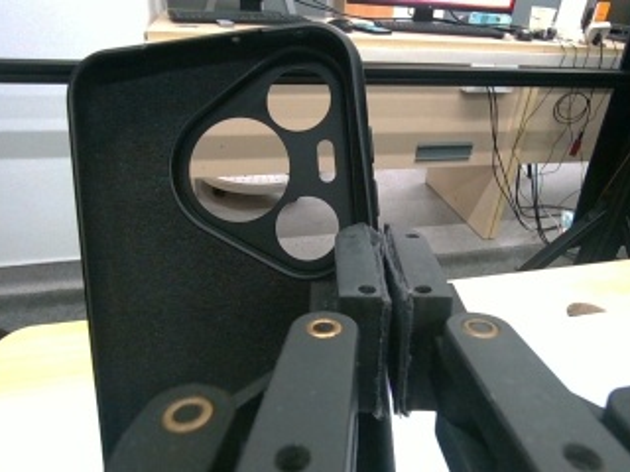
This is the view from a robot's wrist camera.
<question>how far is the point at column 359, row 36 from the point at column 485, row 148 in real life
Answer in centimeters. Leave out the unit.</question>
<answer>61.4</answer>
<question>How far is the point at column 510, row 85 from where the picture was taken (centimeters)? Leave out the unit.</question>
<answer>103.1</answer>
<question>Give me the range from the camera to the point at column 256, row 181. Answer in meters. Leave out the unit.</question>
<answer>1.827</answer>
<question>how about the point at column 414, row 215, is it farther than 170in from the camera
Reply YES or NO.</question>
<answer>NO</answer>
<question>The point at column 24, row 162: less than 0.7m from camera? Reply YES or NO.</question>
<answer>NO</answer>
